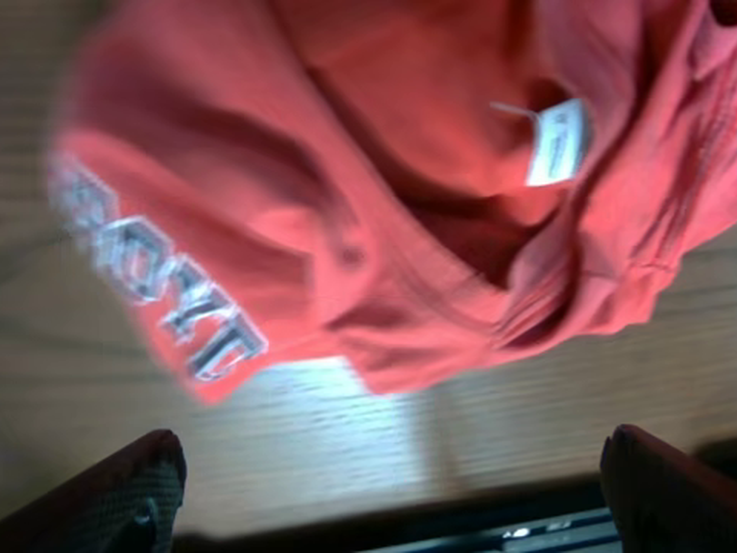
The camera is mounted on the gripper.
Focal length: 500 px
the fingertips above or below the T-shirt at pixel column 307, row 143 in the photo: below
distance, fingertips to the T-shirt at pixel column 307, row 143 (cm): 9.2
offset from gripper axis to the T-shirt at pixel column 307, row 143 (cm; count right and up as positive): (-2.5, 4.3)
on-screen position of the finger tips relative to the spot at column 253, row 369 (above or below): below
